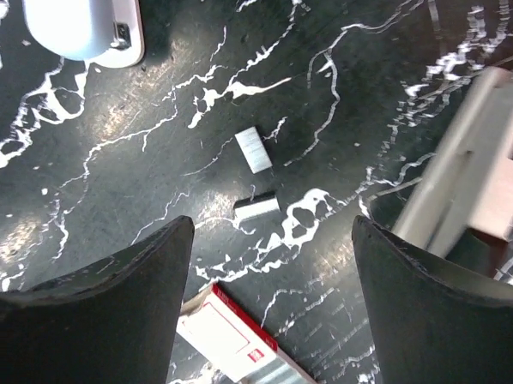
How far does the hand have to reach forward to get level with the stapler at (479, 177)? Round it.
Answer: 1 in.
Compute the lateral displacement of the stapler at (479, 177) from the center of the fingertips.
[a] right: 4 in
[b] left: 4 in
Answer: a
